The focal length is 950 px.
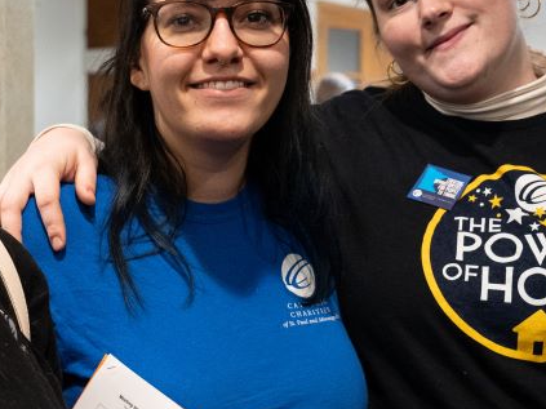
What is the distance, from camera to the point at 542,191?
1431mm

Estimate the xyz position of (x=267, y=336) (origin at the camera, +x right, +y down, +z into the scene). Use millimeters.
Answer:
(-8, 181, 1316)

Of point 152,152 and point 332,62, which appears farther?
point 332,62

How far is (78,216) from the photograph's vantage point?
1339 millimetres

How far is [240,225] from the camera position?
1414 millimetres

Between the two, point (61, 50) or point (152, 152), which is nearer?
point (152, 152)

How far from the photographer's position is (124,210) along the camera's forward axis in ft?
4.41

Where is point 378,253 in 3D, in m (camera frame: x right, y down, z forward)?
(0.15, 0.07, 1.43)

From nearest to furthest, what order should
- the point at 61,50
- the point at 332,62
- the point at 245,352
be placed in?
the point at 245,352, the point at 61,50, the point at 332,62

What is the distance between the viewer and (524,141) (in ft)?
4.86

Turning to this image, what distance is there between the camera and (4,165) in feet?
6.58

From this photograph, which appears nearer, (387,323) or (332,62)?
(387,323)

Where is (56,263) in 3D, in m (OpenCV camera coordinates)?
(-0.30, 0.08, 1.29)

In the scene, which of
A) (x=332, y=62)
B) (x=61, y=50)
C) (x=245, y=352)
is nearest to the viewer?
(x=245, y=352)

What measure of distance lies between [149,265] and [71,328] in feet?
0.46

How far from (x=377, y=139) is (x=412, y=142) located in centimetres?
5

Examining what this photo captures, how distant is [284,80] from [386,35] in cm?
19

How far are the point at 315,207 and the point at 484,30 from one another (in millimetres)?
353

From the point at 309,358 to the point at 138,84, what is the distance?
1.56 ft

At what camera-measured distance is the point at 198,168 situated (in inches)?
55.3

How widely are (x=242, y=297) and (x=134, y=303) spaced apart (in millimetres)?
154

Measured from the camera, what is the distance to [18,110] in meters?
2.04

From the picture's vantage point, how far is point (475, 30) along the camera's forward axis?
4.77 ft
